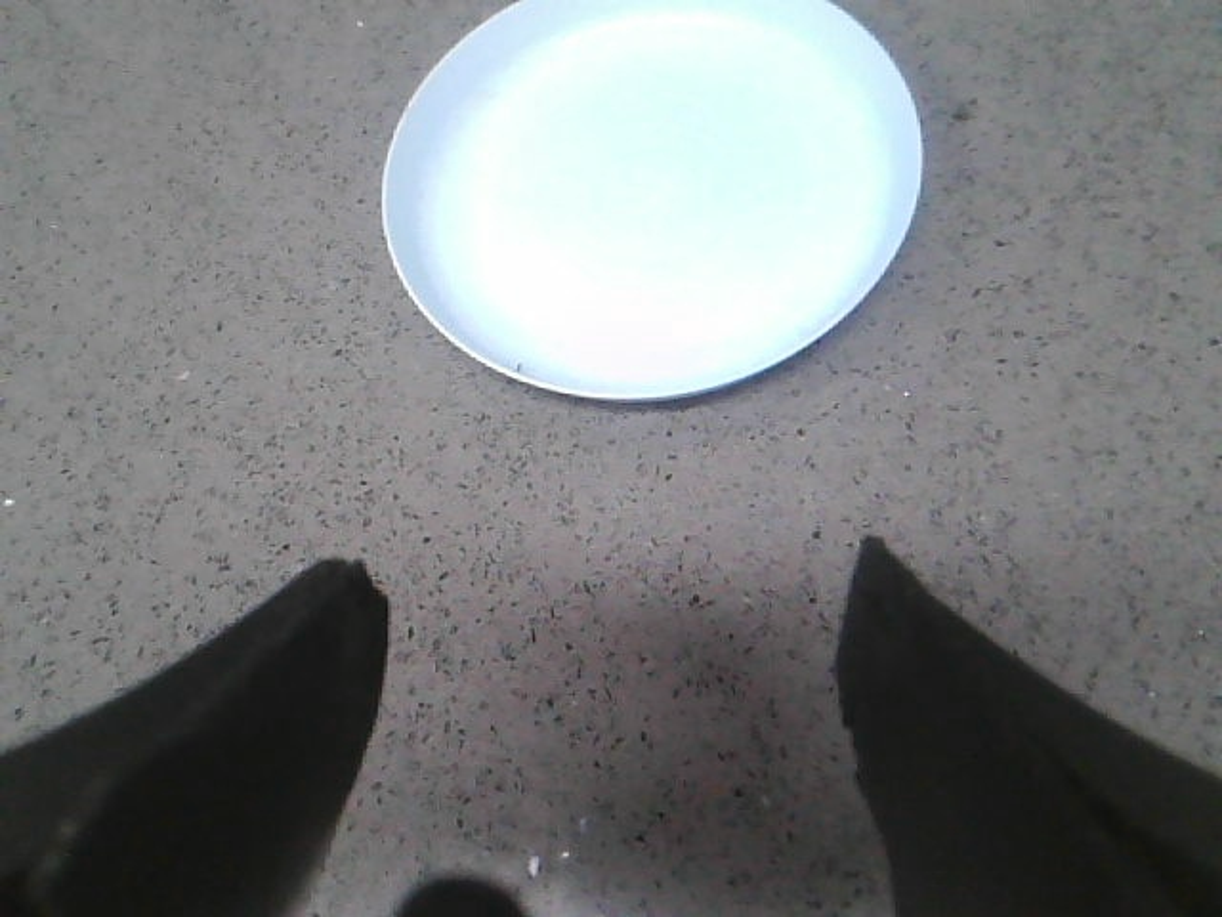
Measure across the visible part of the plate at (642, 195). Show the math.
True size: about 18.0 cm
Opposite edges: (382, 200), (915, 200)
Size in pixels = 915 - 382 = 533 px
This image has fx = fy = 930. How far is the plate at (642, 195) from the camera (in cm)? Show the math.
Depth = focal length * true size / size in pixels = 930 * 18.0 / 533 = 31.4 cm
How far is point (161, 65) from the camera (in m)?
0.408
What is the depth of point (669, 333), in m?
0.312
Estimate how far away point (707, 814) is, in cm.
24.8
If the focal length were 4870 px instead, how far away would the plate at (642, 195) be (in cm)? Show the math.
Depth = focal length * true size / size in pixels = 4870 * 18.0 / 533 = 164.5 cm
